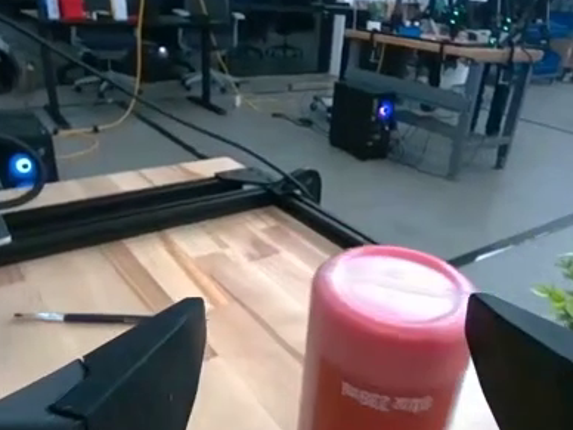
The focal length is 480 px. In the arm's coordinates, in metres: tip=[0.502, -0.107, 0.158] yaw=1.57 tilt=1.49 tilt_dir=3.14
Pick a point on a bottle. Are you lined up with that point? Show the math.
Bottle: pixel (381, 377)
Spot straight below the gripper: below the picture
Offset right in the picture ≈ 0.010 m
Offset up in the picture ≈ 0.006 m
Picture right, in the arm's axes = (cos(yaw), sin(yaw)) = (cos(1.57), sin(1.57)) = (0.001, 1.000)
Picture up, in the arm's axes = (-sin(yaw), cos(yaw)) = (-1.000, 0.001)
Move = offset right × picture right + offset up × picture up = 0.010 × (0.001, 1.000) + 0.006 × (-1.000, 0.001) = (-0.006, 0.010) m
New position = tip + move = (0.502, -0.107) + (-0.006, 0.010) = (0.496, -0.097) m
Distance to move = √((-0.006)² + 0.010²) = 0.012 m
Lined up (within 0.02 m)? 0.012 < 0.02, so yes
